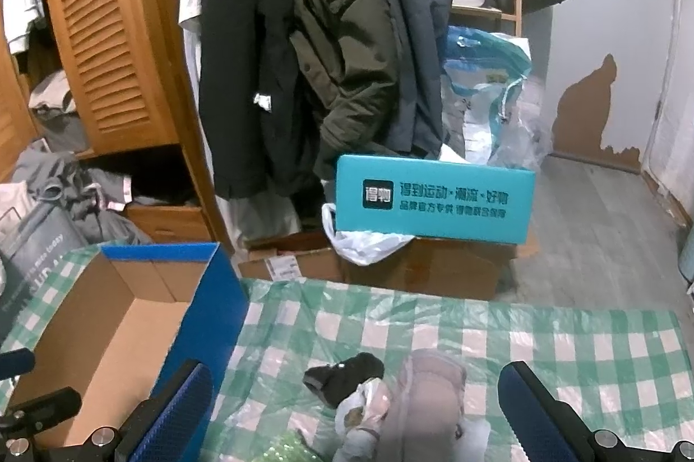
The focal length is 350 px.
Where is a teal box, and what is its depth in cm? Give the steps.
Pixel: (384, 194)
Opposite edges: (431, 237), (437, 161)
Size in the image = √((437 - 431)² + (237 - 161)²) = 76 px
Physical size ≈ 12.9 cm
Distance from the camera = focal length × physical size / size in the image = 350 × 12.9 / 76 = 59.4 cm
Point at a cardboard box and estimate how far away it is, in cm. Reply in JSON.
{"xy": [140, 311], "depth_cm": 45.2}
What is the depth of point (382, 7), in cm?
40.8
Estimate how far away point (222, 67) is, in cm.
53.1
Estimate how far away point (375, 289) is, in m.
0.430
